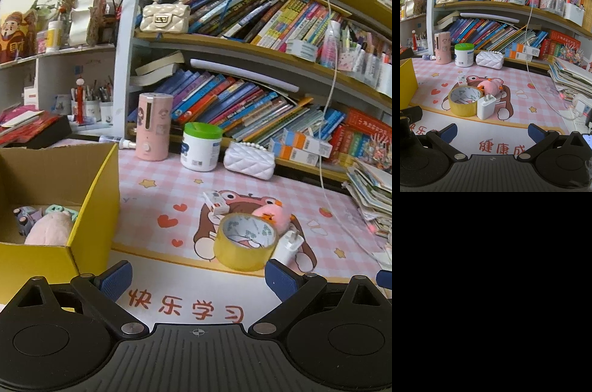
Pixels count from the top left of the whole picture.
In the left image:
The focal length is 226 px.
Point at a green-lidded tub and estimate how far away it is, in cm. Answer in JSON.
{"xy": [200, 146], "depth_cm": 49.6}
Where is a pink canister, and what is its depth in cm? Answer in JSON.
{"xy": [153, 127], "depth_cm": 49.5}
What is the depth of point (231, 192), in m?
0.478
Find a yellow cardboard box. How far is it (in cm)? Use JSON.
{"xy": [89, 217], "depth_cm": 19.4}
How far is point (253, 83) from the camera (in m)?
0.557
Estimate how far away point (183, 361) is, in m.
0.047
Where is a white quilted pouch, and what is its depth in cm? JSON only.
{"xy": [248, 159], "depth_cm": 52.0}
